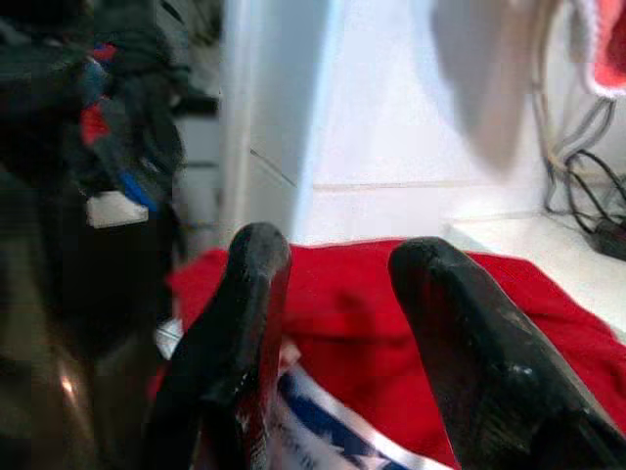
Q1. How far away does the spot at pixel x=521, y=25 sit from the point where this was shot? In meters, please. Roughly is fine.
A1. 0.35m

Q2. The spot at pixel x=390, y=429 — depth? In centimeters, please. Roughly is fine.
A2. 14cm

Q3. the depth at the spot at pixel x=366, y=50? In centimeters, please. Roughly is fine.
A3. 30cm

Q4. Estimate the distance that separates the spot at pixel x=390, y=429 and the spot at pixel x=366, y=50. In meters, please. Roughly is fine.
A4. 0.26m

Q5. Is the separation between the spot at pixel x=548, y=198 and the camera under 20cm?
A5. no

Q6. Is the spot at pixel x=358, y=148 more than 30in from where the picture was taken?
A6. no

